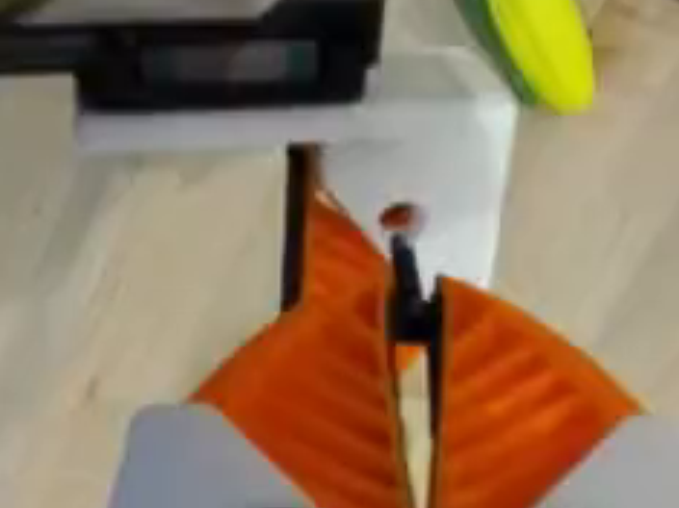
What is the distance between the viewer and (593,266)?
1.566ft

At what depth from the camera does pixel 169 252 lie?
41.4 cm

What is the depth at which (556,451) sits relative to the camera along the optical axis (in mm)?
165

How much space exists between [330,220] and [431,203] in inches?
0.84

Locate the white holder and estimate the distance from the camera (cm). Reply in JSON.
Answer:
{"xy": [443, 134], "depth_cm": 20.4}

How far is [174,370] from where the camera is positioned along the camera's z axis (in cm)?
44.2

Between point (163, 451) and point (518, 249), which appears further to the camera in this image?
point (518, 249)

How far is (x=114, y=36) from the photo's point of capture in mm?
168

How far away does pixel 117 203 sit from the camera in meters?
0.398

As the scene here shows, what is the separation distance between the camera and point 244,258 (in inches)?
16.71

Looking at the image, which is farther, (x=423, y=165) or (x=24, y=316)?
(x=24, y=316)

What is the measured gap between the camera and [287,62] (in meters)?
0.181

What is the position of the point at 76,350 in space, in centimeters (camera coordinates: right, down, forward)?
(-10.4, 3.9, 42.5)

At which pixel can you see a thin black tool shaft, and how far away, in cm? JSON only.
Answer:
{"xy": [405, 304], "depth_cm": 18.8}

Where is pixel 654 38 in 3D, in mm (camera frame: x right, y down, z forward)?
(128, -88, 426)

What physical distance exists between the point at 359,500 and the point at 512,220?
1.015 feet

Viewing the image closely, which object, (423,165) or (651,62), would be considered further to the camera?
(651,62)

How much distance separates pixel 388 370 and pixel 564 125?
0.925ft

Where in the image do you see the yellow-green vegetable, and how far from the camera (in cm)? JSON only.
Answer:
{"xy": [535, 15], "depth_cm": 37.7}

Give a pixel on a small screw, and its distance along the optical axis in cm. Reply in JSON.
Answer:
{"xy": [400, 220], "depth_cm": 22.3}

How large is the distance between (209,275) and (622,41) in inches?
7.51
